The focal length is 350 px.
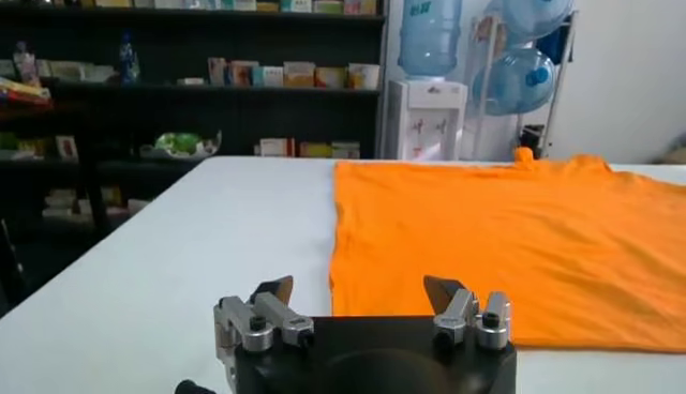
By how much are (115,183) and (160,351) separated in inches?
81.48

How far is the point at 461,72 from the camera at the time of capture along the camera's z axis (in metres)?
1.725

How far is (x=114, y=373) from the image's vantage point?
223 mm

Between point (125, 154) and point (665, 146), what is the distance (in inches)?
117.70

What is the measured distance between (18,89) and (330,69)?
48.92 inches

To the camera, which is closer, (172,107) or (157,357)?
(157,357)

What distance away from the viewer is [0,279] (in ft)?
4.121

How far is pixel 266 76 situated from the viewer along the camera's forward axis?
1714 mm

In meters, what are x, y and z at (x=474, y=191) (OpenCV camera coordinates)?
(0.198, -0.018, 0.534)

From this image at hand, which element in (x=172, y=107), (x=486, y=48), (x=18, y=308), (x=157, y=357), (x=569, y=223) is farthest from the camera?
(x=172, y=107)

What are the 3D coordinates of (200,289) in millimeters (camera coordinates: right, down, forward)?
(-123, 75, 304)

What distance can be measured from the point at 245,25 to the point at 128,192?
1.125 meters

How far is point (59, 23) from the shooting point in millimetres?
1681

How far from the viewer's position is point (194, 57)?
1759mm

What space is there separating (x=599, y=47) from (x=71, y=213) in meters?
2.936

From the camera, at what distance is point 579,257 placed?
364 millimetres

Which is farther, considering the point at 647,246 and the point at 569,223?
the point at 569,223

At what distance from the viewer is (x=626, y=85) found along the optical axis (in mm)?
1900

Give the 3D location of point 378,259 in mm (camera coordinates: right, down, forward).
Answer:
(35, 56, 352)

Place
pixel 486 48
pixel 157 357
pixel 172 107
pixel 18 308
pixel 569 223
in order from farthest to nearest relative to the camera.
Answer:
1. pixel 172 107
2. pixel 486 48
3. pixel 569 223
4. pixel 18 308
5. pixel 157 357

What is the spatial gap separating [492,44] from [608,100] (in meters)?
0.930

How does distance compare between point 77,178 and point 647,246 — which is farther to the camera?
point 77,178

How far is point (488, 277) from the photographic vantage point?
12.83 inches
